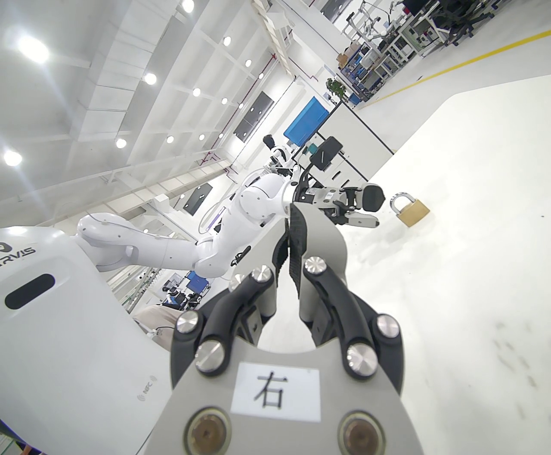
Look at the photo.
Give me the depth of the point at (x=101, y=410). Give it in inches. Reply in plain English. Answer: Somewhere near 9.9 inches.
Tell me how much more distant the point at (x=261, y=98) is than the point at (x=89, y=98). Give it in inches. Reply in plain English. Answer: Looks like 116.9 inches.
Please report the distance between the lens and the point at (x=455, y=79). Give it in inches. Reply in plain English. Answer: Depth: 83.7 inches.
